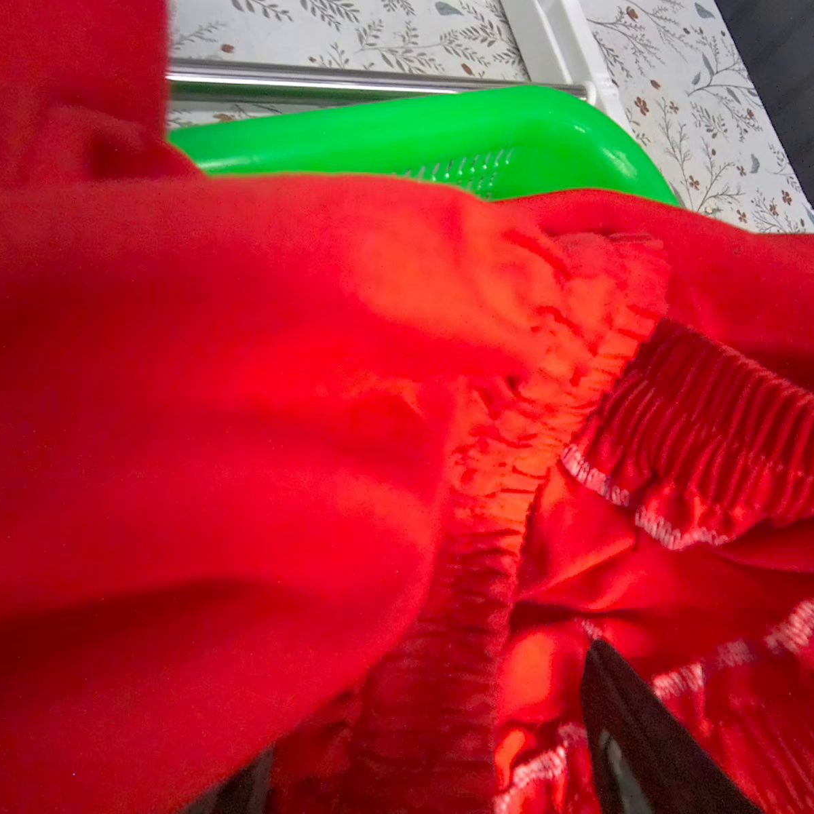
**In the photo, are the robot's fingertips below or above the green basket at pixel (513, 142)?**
Below.

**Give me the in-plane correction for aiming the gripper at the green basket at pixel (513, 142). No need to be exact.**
37 millimetres right and 94 millimetres up.

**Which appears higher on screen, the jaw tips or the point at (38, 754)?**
The jaw tips.

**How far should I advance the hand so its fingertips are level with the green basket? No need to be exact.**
162 millimetres.

